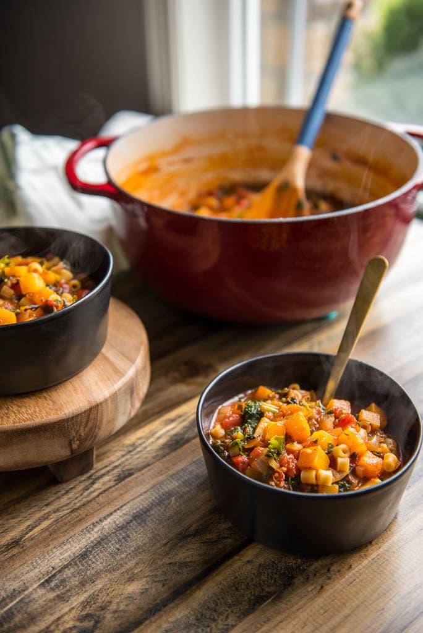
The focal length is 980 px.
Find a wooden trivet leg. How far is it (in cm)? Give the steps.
Location: (74, 465)
Opposite edges: (54, 475), (95, 455)
Apparent span = sqrt((95 - 54)^2 + (475 - 455)^2) = 46 px
Actual span: about 3.1 cm
Distance = focal length * actual span / apparent span = 980 * 3.1 / 46 = 66.0 cm
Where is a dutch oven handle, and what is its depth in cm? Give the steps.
Location: (74, 164)
Opposite edges: (84, 140), (95, 195)
Apparent span = sqrt((95 - 84)^2 + (195 - 140)^2) = 56 px
Actual span: about 4.5 cm
Distance = focal length * actual span / apparent span = 980 * 4.5 / 56 = 78.8 cm
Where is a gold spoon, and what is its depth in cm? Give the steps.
Location: (355, 321)
Opposite edges: (324, 404), (381, 255)
Apparent span = sqrt((381 - 324)^2 + (404 - 255)^2) = 160 px
Actual span: about 10.6 cm
Distance = focal length * actual span / apparent span = 980 * 10.6 / 160 = 64.9 cm
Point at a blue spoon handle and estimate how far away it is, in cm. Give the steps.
Location: (324, 85)
Opposite edges: (305, 145), (349, 17)
Apparent span = sqrt((349 - 305)^2 + (145 - 17)^2) = 135 px
Actual span: about 11.8 cm
Distance = focal length * actual span / apparent span = 980 * 11.8 / 135 = 85.7 cm
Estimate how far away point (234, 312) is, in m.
0.766
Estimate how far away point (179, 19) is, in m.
1.104
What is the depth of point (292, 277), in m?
0.729
